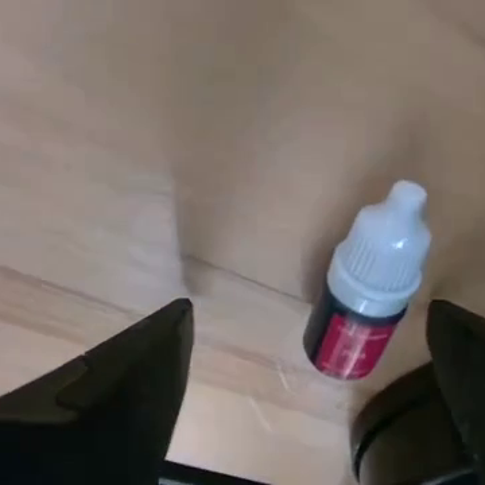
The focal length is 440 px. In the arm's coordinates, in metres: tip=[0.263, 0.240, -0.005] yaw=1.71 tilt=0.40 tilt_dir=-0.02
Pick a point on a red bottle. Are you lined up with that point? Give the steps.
Red bottle: at (368, 299)
Spot straight below the gripper: (319, 313)
Offset right in the picture: about 0.007 m
Offset up in the picture: about 0.025 m
Picture right, in the arm's axes = (cos(yaw), sin(yaw)) = (cos(1.71), sin(1.71)) = (-0.139, 0.990)
Picture up, in the arm's axes = (-sin(yaw), cos(yaw)) = (-0.990, -0.139)
Move = offset right * picture right + offset up * picture up = 0.007 * (-0.139, 0.990) + 0.025 * (-0.990, -0.139) = (-0.026, 0.003) m
Goal = tip + move = (0.263, 0.240) + (-0.026, 0.003) = (0.237, 0.243) m
Distance to move = sqrt((-0.026)^2 + 0.003^2) = 0.026 m
Lined up (within 0.02 m)? 0.026 >= 0.02, so no
